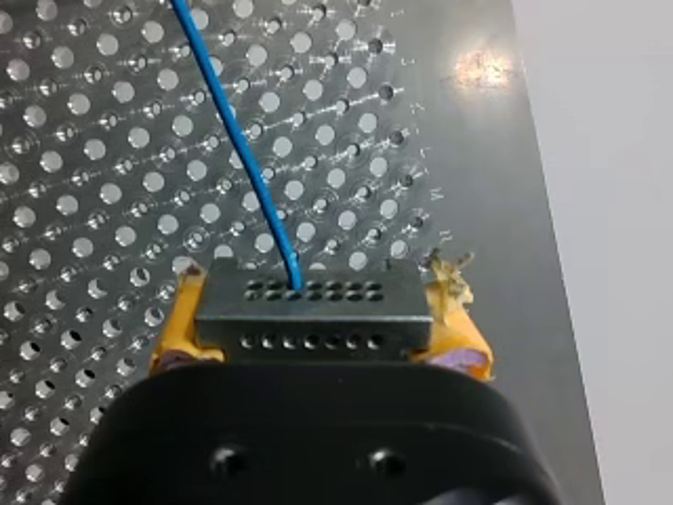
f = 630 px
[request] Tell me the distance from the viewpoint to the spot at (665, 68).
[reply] 0.299 m or so.
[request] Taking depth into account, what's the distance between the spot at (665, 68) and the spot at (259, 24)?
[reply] Around 0.187 m.
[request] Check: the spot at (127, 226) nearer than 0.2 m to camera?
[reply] No
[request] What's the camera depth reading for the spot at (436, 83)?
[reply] About 0.284 m from the camera.
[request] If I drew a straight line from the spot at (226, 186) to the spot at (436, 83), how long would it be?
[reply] They're about 0.105 m apart.
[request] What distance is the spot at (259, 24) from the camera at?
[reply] Approximately 0.273 m.
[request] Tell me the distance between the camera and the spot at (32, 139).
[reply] The spot at (32, 139) sits about 0.275 m away.
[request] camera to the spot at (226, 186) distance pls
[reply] 0.286 m or so.
